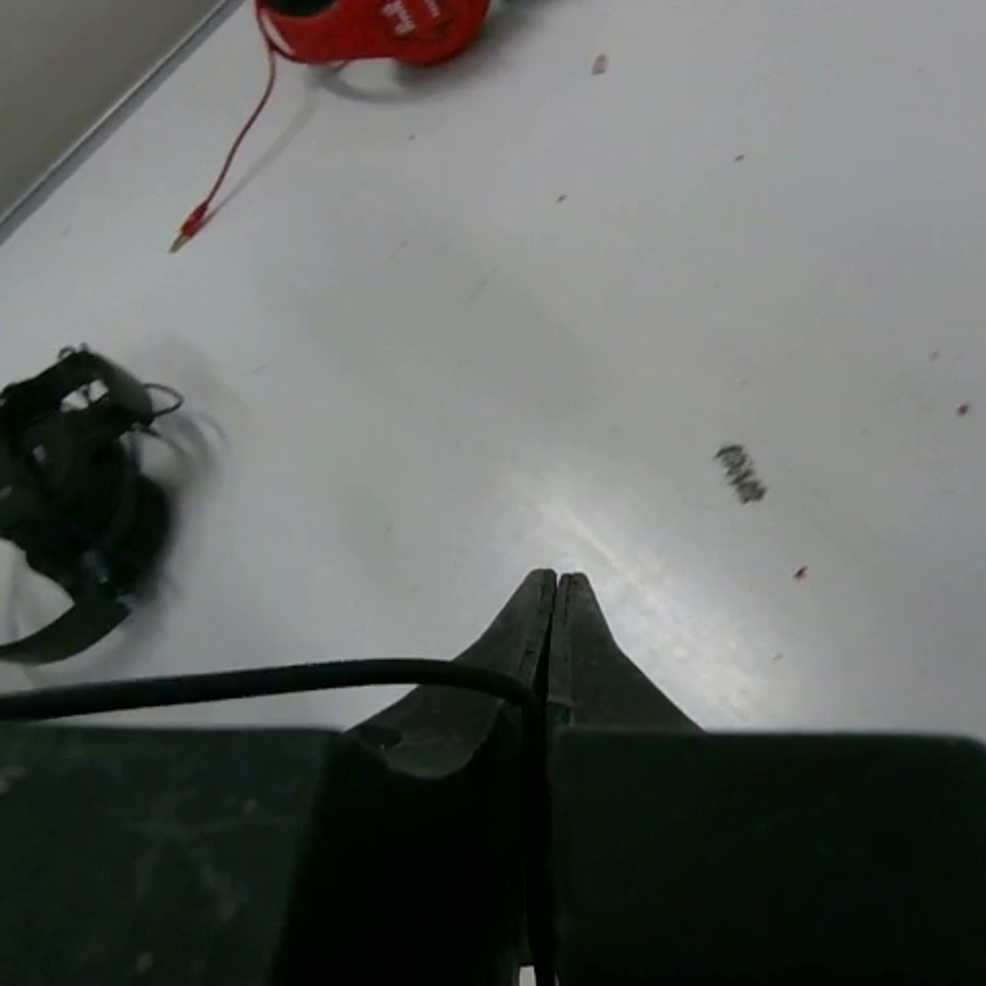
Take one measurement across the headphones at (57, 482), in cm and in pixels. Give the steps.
True size ≈ 16.1 cm
Edge pixels: (44, 662), (68, 350)
Size in the image = √((68 - 44)² + (662 - 350)²) = 313 px
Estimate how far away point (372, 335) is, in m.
0.428
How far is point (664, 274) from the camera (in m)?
0.383
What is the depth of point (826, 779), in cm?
3.2
